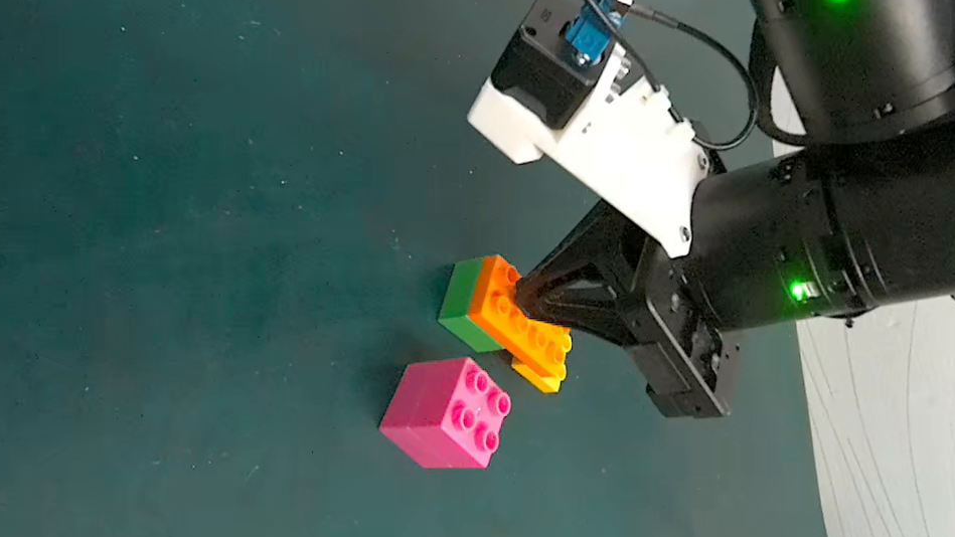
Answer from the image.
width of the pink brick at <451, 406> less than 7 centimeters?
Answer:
yes
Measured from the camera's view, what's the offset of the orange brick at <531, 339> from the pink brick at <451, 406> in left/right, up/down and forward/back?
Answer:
3.0 centimeters to the right, 1.7 centimeters up and 5.0 centimeters forward
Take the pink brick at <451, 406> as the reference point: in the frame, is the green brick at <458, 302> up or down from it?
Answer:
up
